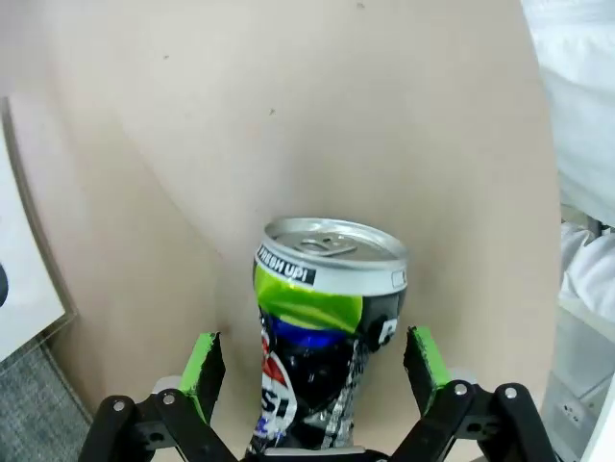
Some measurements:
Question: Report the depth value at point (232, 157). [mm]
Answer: approximately 139 mm

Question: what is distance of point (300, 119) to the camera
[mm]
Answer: approximately 138 mm

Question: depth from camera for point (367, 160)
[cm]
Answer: approximately 14.4 cm

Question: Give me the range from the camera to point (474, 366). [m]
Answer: approximately 0.179 m

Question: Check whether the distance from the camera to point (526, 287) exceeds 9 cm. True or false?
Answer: true

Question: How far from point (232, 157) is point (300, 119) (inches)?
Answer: approximately 1.3 in

